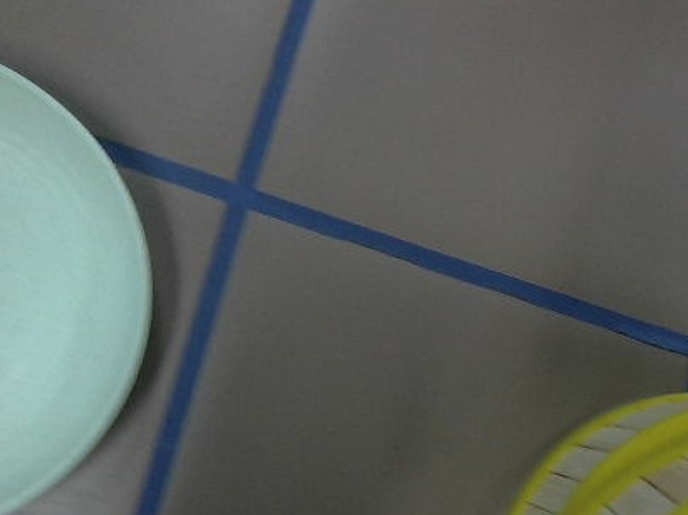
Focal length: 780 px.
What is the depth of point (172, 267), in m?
0.352
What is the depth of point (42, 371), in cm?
33.5
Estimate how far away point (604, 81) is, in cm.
40.4
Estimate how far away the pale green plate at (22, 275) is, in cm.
31.9
